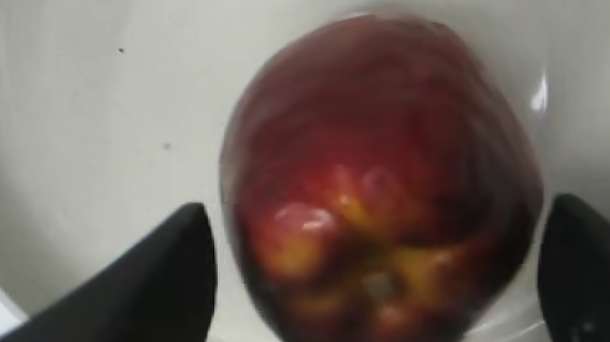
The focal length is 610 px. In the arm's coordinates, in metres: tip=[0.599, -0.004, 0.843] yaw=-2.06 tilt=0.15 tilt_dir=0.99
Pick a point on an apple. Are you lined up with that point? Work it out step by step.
Apple: pixel (381, 188)
Where the gripper would land: (380, 249)
Offset right in the image ≈ 0.003 m
Offset up in the image ≈ 0.026 m
Image right, in the arm's axes = (cos(yaw), sin(yaw)) = (cos(-2.06), sin(-2.06)) = (-0.470, -0.883)
Image up, in the arm's axes = (-sin(yaw), cos(yaw)) = (0.883, -0.470)
Move = offset right * image right + offset up * image up = 0.003 * (-0.470, -0.883) + 0.026 * (0.883, -0.470) = (0.022, -0.015) m
Goal = tip + move = (0.599, -0.004) + (0.022, -0.015) = (0.621, -0.019) m
Length of the move = sqrt(0.022^2 + (-0.015)^2) = 0.027 m
Lined up (within 0.02 m)? 0.027 >= 0.02, so no
